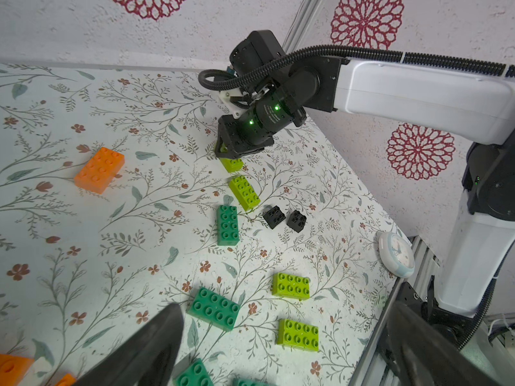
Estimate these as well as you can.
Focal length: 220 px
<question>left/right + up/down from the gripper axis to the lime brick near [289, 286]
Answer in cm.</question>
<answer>right 0.1 cm, down 21.2 cm</answer>
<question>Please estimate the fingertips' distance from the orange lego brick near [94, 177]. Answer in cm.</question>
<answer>about 35.3 cm</answer>
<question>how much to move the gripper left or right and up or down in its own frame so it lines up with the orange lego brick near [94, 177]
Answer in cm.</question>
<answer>left 27.4 cm, down 3.4 cm</answer>
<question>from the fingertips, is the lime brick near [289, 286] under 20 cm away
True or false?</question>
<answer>false</answer>
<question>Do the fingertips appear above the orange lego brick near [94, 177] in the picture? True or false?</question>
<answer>false</answer>
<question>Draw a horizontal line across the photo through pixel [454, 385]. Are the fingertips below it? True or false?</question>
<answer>false</answer>
